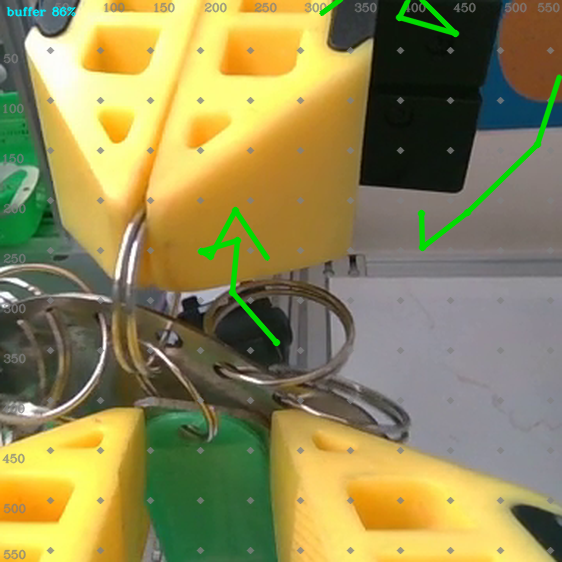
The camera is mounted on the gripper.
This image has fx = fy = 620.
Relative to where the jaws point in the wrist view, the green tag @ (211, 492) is 0.8 cm down.
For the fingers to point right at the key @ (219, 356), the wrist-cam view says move up.
